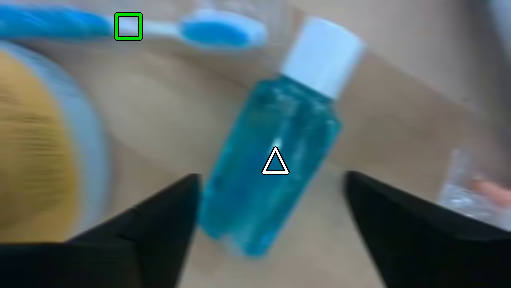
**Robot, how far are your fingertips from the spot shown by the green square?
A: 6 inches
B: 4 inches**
B

